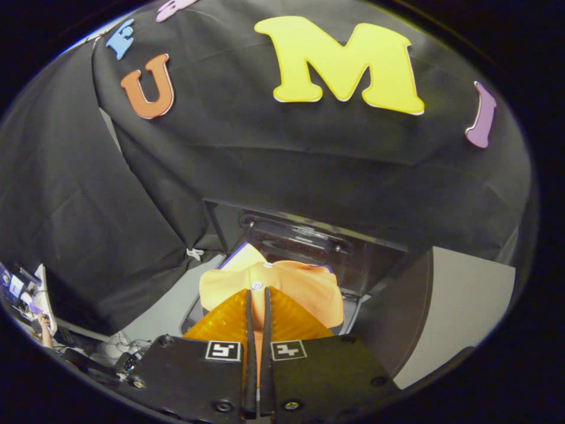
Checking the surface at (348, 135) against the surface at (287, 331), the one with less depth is the surface at (287, 331).
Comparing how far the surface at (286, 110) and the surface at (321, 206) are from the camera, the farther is the surface at (321, 206).
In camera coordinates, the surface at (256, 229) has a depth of thirty-two centimetres.
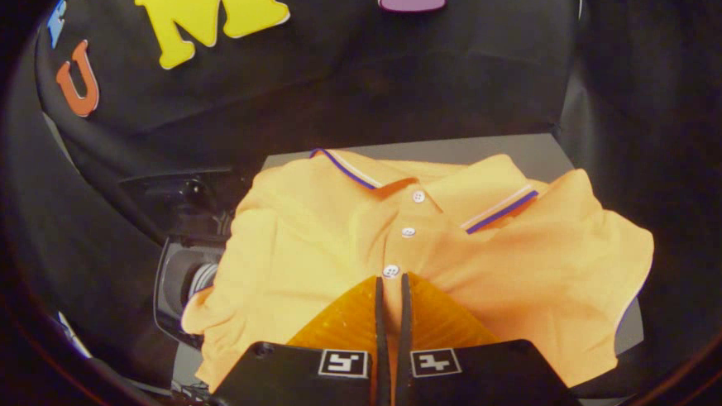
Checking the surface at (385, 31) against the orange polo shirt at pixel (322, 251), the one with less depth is the orange polo shirt at pixel (322, 251).
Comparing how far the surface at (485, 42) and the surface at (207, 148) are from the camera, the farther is the surface at (207, 148).
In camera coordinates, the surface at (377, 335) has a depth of nine centimetres.
